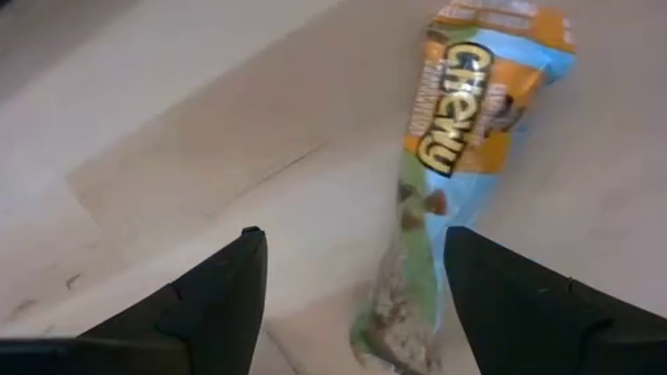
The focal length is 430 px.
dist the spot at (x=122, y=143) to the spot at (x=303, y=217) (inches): 2.7
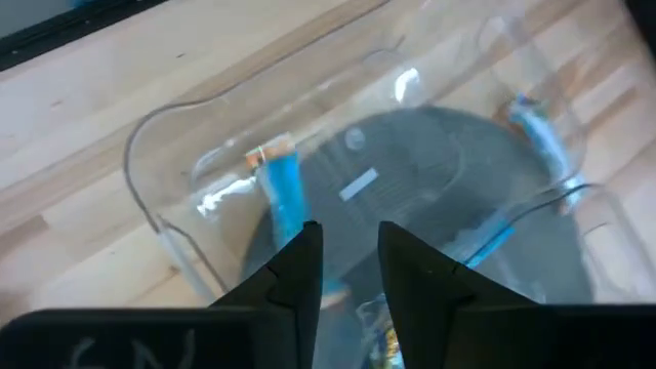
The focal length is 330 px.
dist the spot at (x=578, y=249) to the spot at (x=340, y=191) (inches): 10.8
